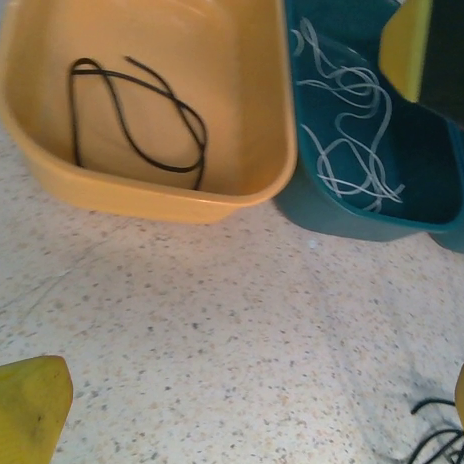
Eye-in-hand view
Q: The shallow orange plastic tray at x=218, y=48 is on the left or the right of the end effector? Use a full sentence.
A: To center on the shallow orange plastic tray at x=218, y=48, the arm must translate left.
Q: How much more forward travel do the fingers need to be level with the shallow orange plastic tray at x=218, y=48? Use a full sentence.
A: The along-axis distance from the fingertips to the shallow orange plastic tray at x=218, y=48 works out to 0.299 m.
